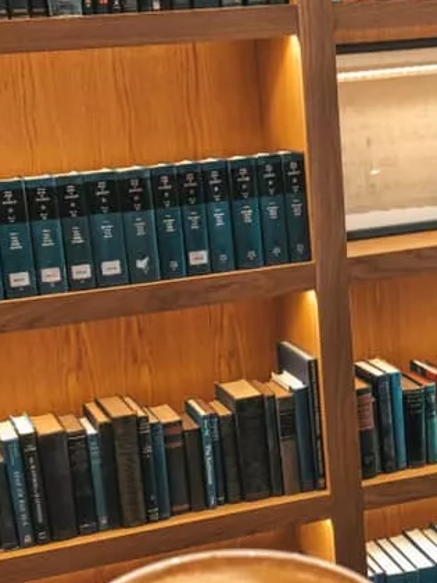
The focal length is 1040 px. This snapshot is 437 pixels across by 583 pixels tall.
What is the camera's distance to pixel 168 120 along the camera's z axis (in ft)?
7.23

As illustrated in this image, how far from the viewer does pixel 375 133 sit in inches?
89.5

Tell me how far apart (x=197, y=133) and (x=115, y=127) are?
6.8 inches

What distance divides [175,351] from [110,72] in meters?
0.60

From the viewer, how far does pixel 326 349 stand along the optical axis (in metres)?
2.07

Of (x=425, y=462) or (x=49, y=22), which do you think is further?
(x=425, y=462)

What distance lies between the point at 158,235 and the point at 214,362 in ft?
1.40

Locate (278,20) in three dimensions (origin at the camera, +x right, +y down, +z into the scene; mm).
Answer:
(113, -503, 1961)

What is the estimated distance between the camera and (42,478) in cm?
201

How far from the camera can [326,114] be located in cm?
200

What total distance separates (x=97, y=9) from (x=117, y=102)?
0.28 m

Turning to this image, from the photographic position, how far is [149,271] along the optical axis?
1989 mm

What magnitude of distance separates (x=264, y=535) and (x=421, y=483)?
437 mm

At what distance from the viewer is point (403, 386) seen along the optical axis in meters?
2.21

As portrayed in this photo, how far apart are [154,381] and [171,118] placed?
562 millimetres

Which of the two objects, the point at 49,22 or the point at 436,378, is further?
the point at 436,378

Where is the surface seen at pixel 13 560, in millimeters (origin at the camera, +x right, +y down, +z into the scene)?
(-388, 509, 1963)

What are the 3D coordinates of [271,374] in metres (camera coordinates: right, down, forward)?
(0.12, 0.19, 2.33)

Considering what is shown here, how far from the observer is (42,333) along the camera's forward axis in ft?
7.21

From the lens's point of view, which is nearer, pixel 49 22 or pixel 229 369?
pixel 49 22

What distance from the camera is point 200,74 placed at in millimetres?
2209
